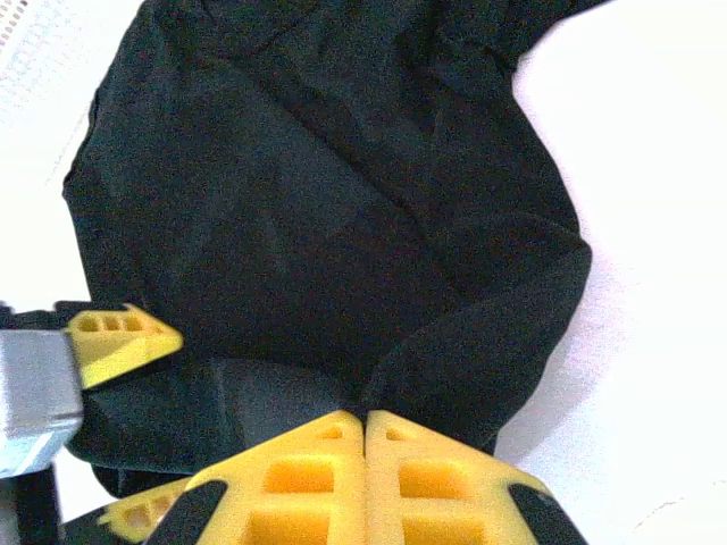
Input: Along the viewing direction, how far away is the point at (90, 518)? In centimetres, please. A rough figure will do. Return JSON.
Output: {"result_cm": 19}
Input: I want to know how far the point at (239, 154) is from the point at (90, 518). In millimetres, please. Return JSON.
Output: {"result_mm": 301}
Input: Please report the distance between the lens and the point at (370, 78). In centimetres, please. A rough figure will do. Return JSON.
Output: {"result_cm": 36}
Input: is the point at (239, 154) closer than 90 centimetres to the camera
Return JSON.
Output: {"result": true}
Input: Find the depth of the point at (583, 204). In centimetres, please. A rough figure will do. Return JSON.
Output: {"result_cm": 28}
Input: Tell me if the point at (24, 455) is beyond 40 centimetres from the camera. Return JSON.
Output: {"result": false}
